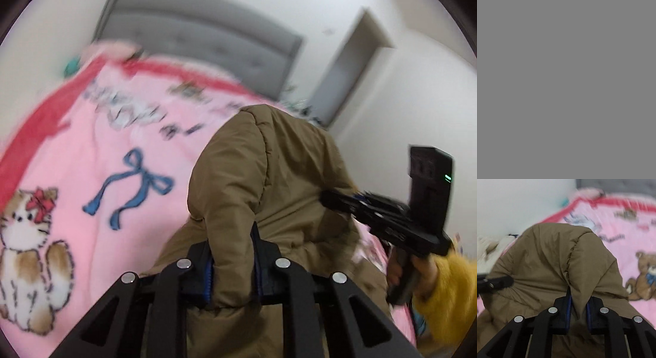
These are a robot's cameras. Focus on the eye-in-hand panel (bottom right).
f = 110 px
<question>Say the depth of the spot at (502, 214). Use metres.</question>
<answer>~0.700m</answer>
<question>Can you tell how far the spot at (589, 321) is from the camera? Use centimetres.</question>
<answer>~7.1cm</answer>
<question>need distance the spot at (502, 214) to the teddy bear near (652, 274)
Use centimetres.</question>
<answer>~99.4cm</answer>
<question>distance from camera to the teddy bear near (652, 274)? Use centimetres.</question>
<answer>~27.9cm</answer>
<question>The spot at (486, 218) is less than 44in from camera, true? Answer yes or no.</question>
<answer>yes</answer>
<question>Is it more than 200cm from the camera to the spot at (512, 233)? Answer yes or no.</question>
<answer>no</answer>
